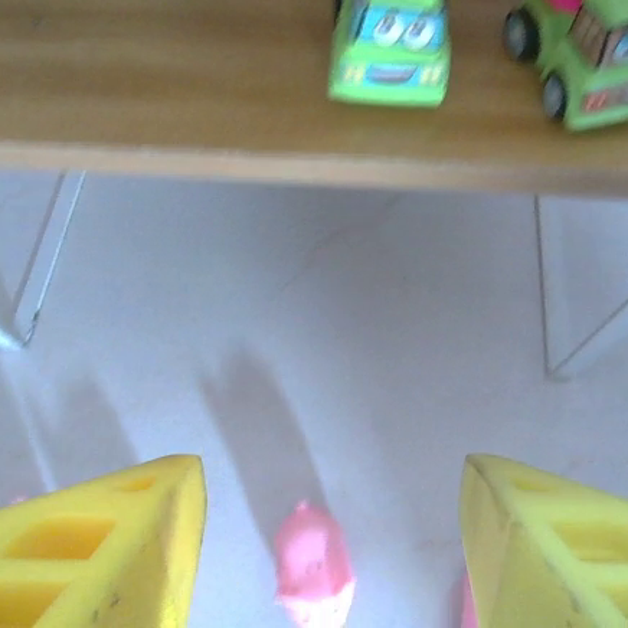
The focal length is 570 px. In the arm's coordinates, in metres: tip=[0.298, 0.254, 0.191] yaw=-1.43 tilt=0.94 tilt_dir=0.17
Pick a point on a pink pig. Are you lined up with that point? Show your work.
Pink pig: at (316, 561)
Where the gripper would land, going straight down: (346, 537)
Offset right in the image: about -0.012 m
Offset up in the image: about -0.009 m
Image right, in the arm's axes = (cos(yaw), sin(yaw)) = (cos(-1.43), sin(-1.43)) = (0.140, -0.990)
Image up, in the arm's axes = (-sin(yaw), cos(yaw)) = (0.990, 0.140)
Move = offset right * image right + offset up * image up = -0.012 * (0.140, -0.990) + (-0.009) * (0.990, 0.140) = (-0.011, 0.011) m
Target = tip + move = (0.298, 0.254) + (-0.011, 0.011) = (0.287, 0.265) m
Length of the move = sqrt((-0.011)^2 + 0.011^2) = 0.016 m
Lined up (within 0.02 m)? 0.016 < 0.02, so yes
